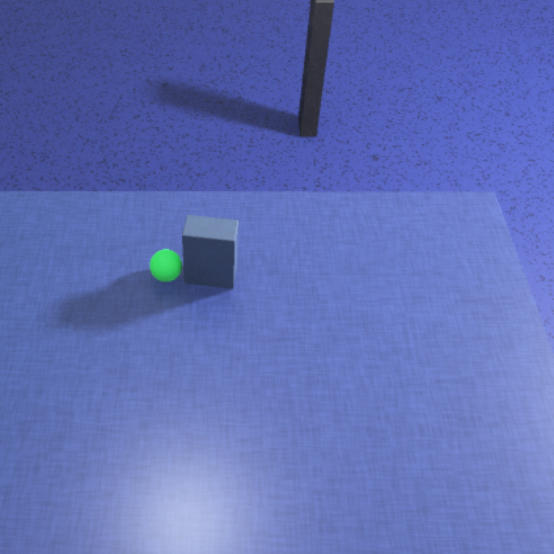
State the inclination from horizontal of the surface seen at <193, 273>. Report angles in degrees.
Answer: 90°
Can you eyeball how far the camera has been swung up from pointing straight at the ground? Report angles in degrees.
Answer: 40°
